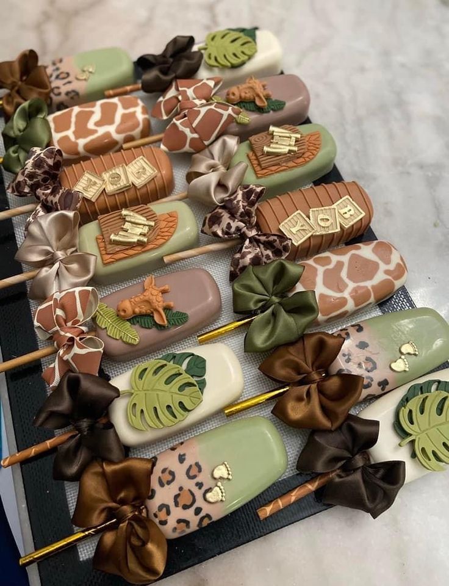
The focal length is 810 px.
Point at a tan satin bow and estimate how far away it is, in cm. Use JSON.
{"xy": [55, 254], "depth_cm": 54.7}
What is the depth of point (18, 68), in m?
0.63
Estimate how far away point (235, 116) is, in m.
0.60
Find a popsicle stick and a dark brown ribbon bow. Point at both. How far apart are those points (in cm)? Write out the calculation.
Popsicle stick: pixel (64, 543), depth: about 48.7 cm
Dark brown ribbon bow: pixel (85, 420), depth: about 50.3 cm
Offset in the image plane: about 7.2 cm
Depth offset = 50.3 - 48.7 = 1.6 cm
Total distance = sqrt(offset in the image plane^2 + depth offset^2) = sqrt(7.2^2 + 1.6^2) = 7.4 cm
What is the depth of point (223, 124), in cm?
59.8
